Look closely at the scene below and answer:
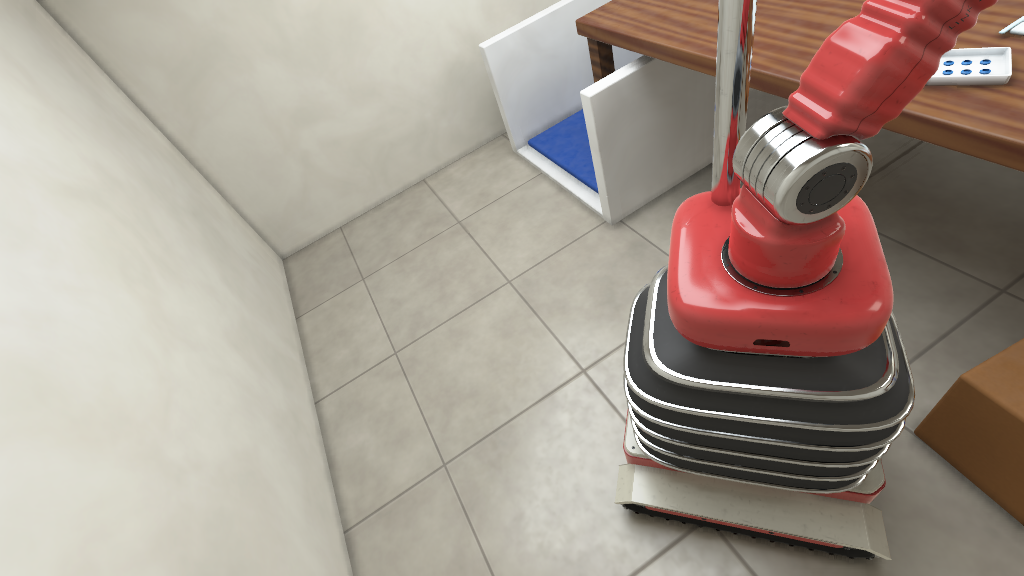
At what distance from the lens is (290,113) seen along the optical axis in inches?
92.56

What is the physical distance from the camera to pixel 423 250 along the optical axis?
2428 mm

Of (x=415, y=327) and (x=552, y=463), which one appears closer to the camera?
(x=552, y=463)

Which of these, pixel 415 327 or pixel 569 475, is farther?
pixel 415 327

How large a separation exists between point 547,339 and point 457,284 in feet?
1.927

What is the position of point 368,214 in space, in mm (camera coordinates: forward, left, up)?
(2829, 897, 459)

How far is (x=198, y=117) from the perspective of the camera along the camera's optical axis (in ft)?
7.146

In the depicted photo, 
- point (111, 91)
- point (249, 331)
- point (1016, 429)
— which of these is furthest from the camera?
point (111, 91)

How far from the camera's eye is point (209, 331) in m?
1.497

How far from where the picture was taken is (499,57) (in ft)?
7.786

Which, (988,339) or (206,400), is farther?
(988,339)

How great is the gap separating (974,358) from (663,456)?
1.018 meters

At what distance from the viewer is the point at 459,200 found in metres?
2.638

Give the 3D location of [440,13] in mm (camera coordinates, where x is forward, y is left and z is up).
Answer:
(2416, 382, 1466)

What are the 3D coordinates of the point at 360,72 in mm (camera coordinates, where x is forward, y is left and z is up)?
(2396, 802, 1141)

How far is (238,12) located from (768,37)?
7.085 feet

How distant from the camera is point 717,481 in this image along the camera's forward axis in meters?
1.177

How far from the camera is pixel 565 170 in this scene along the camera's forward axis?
2.439m

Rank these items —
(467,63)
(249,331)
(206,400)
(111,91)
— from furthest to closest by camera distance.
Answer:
(467,63), (111,91), (249,331), (206,400)

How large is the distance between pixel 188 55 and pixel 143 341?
1.550 meters

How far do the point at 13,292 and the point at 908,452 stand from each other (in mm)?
2135

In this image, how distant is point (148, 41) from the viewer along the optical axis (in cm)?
194.6

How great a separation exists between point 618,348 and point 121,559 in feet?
4.695
